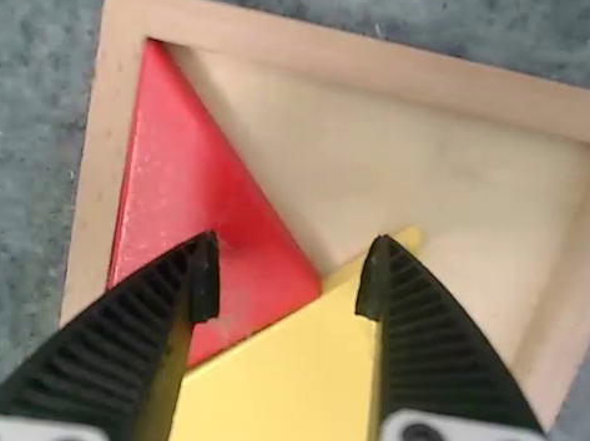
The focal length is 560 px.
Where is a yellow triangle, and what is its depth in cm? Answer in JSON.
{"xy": [288, 379], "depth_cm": 14.2}
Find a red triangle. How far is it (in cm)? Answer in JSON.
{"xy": [182, 201], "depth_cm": 13.2}
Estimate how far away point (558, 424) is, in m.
0.14
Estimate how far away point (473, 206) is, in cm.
12.9
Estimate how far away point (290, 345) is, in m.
0.14
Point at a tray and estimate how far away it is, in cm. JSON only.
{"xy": [351, 55], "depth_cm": 12.0}
